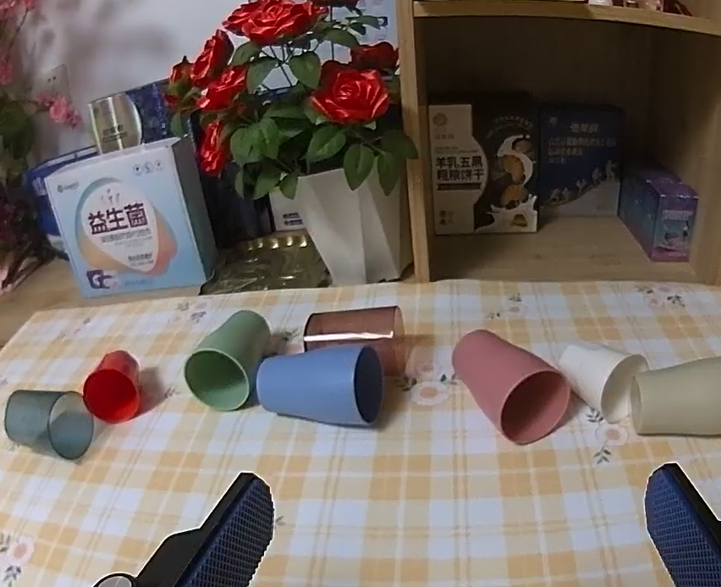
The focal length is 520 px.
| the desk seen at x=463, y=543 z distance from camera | 342 millimetres |
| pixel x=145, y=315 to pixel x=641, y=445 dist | 658 millimetres |
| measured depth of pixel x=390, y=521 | 371 millimetres |
